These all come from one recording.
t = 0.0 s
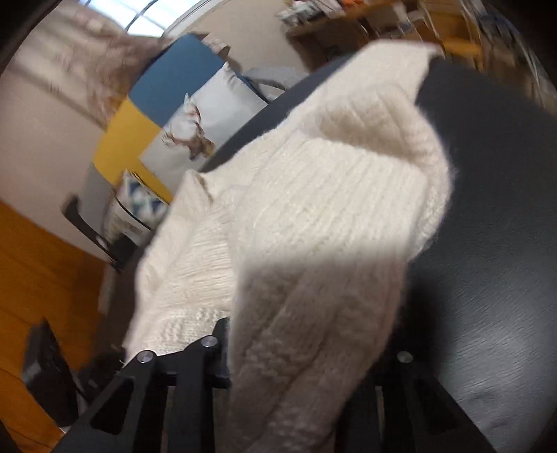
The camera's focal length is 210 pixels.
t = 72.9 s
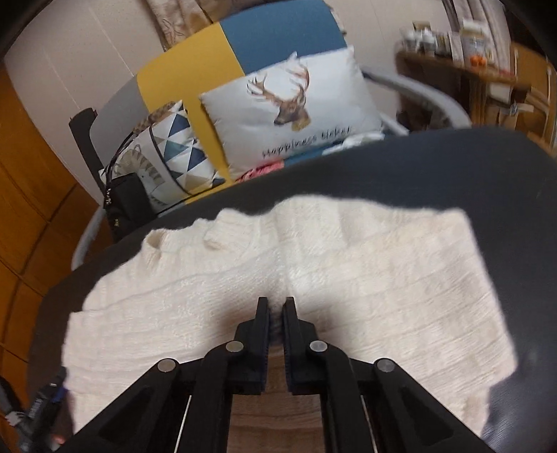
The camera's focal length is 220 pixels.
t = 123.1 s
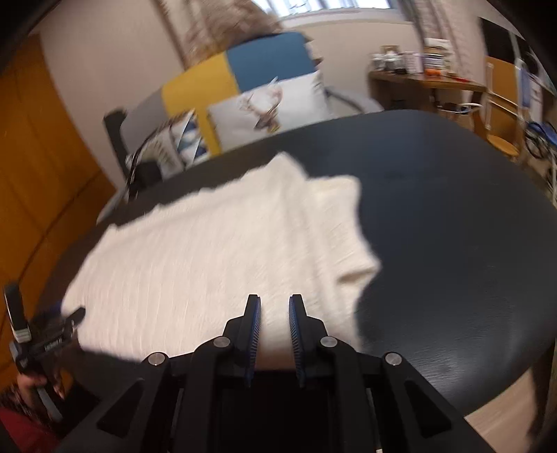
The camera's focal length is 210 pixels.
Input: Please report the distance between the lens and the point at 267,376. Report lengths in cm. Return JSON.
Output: {"value_cm": 13.1}
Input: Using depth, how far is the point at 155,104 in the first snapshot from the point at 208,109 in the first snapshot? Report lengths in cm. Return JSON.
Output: {"value_cm": 28.4}
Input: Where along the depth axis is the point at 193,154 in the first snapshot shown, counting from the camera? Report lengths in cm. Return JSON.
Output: {"value_cm": 70.1}
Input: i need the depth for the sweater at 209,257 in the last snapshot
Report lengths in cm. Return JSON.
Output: {"value_cm": 20.9}
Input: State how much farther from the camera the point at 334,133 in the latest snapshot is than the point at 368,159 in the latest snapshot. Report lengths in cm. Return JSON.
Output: {"value_cm": 9.4}
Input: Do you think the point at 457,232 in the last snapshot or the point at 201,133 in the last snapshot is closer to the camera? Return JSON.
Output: {"value": "point at 457,232 in the last snapshot"}
